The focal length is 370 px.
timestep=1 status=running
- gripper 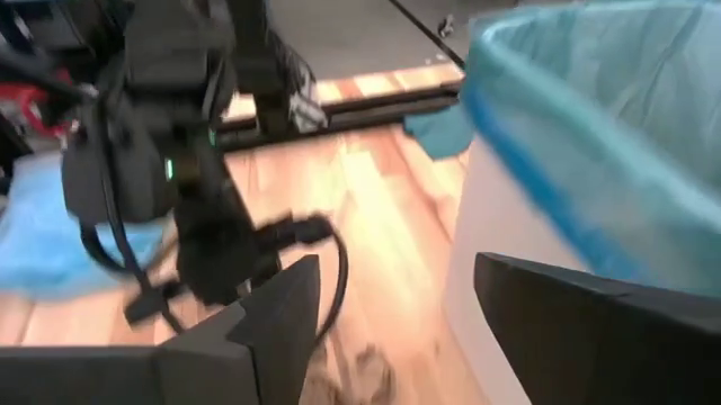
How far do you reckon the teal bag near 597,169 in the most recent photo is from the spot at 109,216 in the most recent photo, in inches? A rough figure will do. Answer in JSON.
{"answer_in": 10}
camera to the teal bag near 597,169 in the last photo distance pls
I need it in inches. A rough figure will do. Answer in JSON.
{"answer_in": 5}
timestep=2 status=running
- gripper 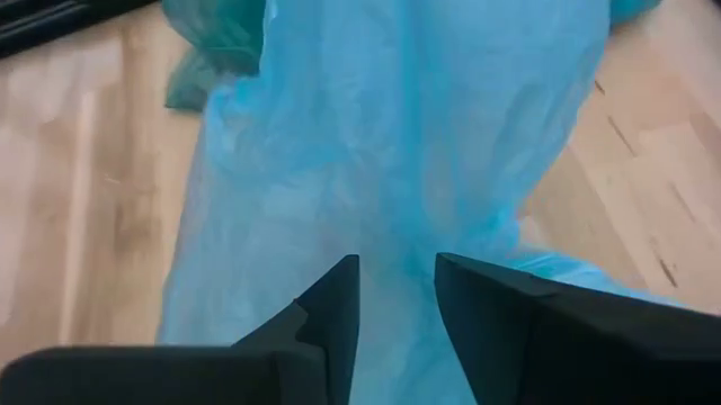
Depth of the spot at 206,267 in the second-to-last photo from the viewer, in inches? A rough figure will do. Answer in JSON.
{"answer_in": 11}
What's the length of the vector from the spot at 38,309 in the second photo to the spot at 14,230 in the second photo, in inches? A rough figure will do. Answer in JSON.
{"answer_in": 3}
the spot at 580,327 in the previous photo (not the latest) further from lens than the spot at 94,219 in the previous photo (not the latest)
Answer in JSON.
{"answer": false}
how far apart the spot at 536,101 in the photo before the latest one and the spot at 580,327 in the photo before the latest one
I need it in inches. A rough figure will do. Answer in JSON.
{"answer_in": 5}
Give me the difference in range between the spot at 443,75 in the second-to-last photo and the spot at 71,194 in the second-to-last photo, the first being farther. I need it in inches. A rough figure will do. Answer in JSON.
{"answer_in": 21}
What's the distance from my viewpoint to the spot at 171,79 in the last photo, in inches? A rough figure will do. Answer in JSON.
{"answer_in": 13}
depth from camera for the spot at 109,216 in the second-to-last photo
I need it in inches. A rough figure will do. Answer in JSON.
{"answer_in": 9}
